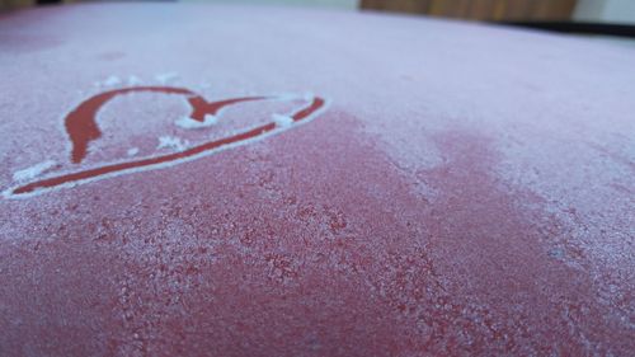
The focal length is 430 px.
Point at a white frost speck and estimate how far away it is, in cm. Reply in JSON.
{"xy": [197, 123], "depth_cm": 17.9}
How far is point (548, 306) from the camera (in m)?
0.115
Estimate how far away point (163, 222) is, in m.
0.130
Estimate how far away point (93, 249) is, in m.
0.121
